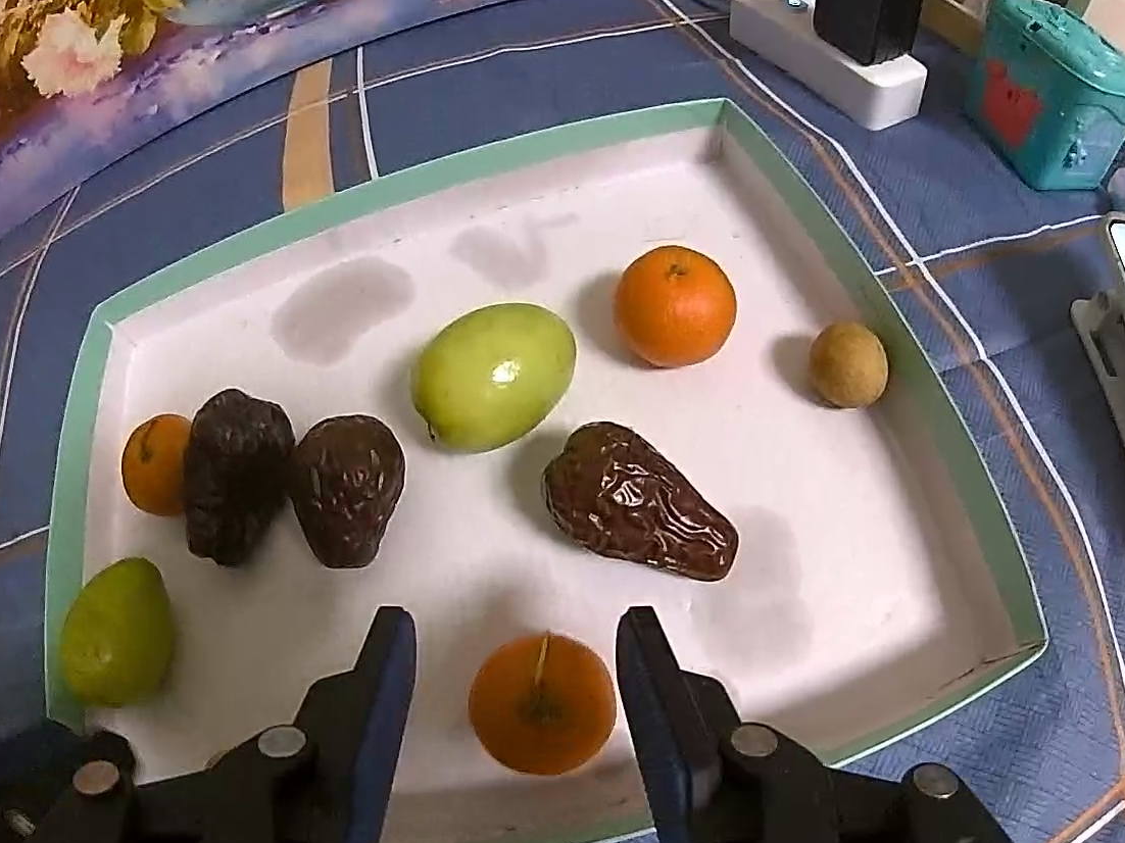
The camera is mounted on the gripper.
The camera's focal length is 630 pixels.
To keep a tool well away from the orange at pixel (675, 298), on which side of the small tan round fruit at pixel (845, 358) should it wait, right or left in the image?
right
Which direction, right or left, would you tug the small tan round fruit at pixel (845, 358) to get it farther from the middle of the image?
right
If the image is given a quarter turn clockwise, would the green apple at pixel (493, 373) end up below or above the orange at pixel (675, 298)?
above
